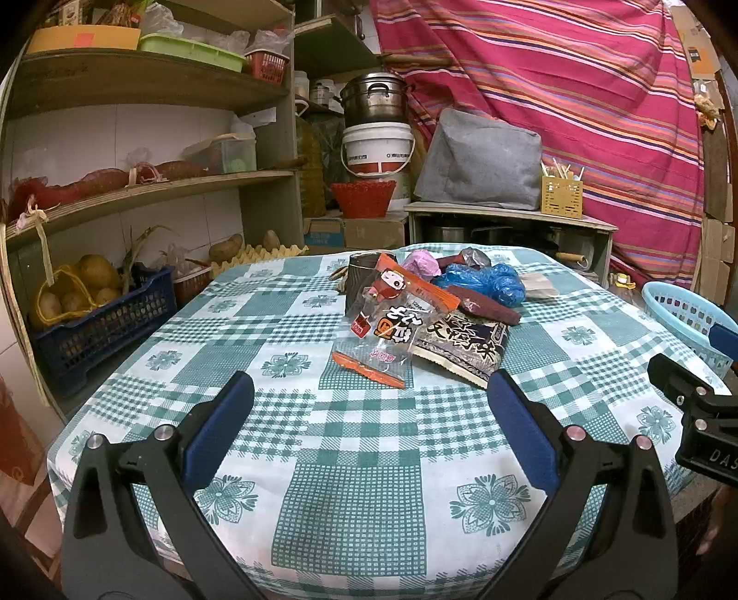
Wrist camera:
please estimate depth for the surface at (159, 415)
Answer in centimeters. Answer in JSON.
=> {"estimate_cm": 18.5}
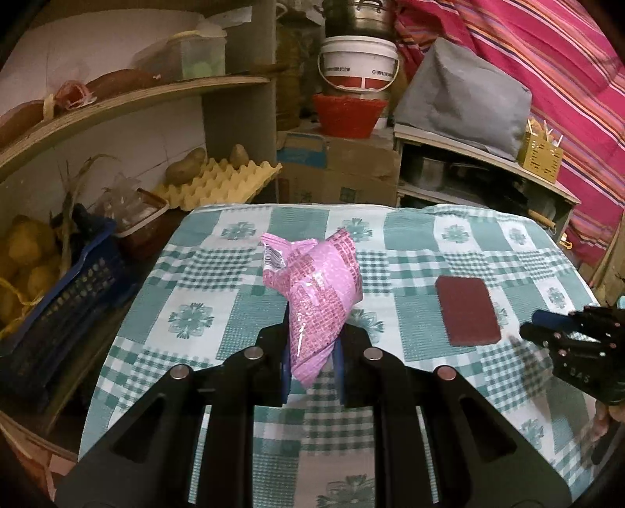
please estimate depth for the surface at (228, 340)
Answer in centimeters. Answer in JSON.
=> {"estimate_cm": 19.4}
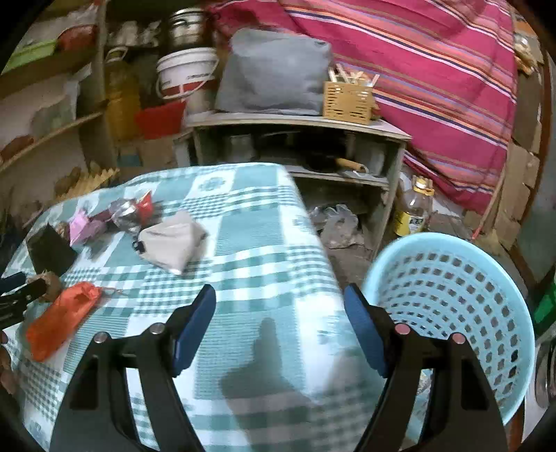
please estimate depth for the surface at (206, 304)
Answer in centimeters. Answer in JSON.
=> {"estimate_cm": 9.8}
